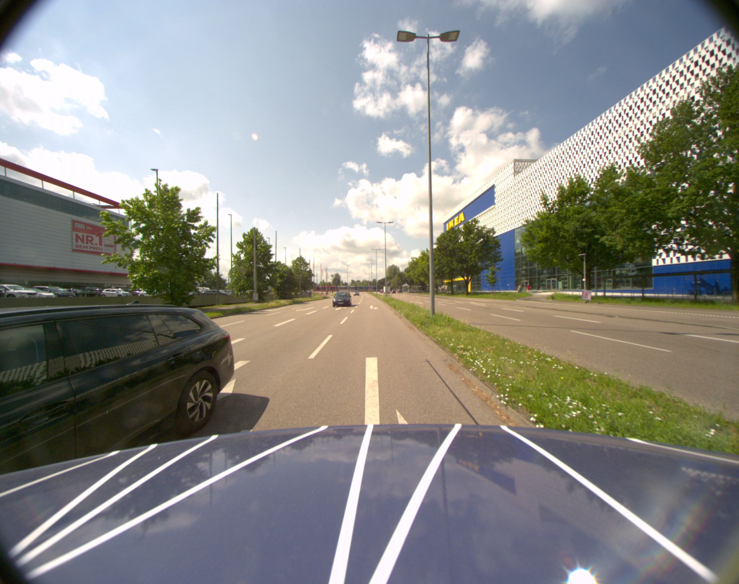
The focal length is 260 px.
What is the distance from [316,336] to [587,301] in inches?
1052

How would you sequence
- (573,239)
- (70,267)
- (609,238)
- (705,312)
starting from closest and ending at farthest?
(705,312), (609,238), (573,239), (70,267)

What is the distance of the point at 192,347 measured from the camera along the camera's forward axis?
3.12 metres

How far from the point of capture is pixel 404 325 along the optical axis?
11712mm

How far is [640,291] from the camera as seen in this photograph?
117 feet

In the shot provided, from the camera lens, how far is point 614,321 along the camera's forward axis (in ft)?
44.8

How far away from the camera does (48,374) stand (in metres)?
1.71

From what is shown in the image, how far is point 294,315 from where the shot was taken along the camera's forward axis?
1833cm

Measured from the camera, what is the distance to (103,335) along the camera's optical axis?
222 cm

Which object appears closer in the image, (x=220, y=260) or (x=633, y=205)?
(x=633, y=205)

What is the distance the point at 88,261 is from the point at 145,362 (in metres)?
99.3

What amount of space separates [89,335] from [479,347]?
21.5ft

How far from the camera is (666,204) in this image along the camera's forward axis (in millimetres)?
19398

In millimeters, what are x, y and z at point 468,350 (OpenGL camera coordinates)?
(2283, -1289, -6051)

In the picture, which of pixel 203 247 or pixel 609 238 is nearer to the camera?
pixel 203 247

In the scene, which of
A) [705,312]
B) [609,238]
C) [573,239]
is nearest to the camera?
[705,312]

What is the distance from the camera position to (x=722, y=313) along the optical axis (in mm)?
14709

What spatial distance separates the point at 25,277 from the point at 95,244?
17496 millimetres

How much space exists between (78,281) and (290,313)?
8338 centimetres

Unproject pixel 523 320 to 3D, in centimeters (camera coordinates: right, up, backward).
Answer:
(784, -133, -1338)

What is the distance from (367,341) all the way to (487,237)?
155ft

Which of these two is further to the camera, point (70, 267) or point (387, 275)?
point (70, 267)

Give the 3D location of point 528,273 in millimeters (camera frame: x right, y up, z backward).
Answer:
(45747, 6280, -75253)
